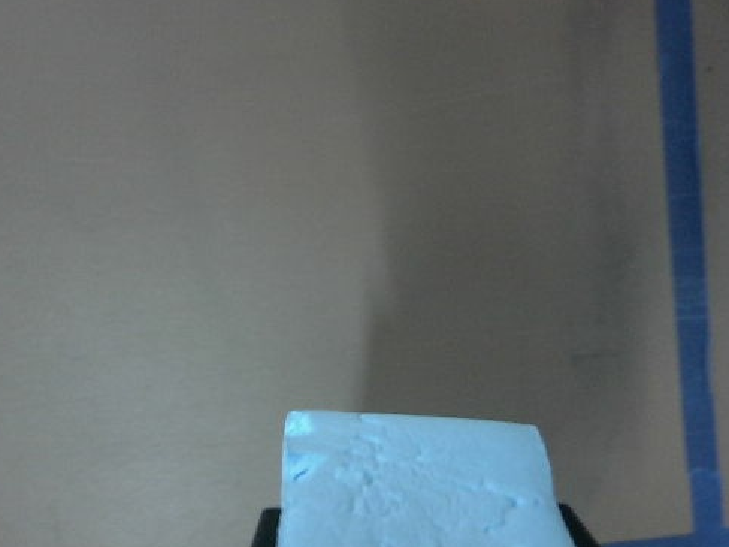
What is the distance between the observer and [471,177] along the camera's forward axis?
20.1cm

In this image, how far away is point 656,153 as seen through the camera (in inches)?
7.83

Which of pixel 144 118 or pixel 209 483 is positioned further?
pixel 209 483

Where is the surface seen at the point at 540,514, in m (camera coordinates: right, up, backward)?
(0.036, -0.049, -0.140)

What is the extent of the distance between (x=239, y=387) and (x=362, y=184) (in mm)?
73

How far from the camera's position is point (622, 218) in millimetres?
203

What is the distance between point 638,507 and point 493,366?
0.07 metres

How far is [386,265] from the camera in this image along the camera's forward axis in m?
0.21

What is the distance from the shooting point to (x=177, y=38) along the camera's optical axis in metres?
0.20

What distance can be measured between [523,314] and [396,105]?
0.07 meters

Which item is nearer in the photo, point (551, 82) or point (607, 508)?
point (551, 82)

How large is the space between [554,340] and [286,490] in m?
0.10

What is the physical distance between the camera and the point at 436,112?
0.20 m

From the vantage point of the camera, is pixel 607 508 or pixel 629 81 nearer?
pixel 629 81

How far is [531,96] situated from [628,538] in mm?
143

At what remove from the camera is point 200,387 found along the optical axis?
21.5cm

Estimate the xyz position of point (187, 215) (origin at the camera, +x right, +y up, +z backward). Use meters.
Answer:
(-0.052, 0.017, -0.206)

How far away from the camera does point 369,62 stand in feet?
0.64

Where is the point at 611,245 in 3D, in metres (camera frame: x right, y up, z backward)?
(0.073, 0.008, -0.204)

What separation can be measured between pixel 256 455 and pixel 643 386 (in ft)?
0.40

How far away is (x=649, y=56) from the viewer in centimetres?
19.4
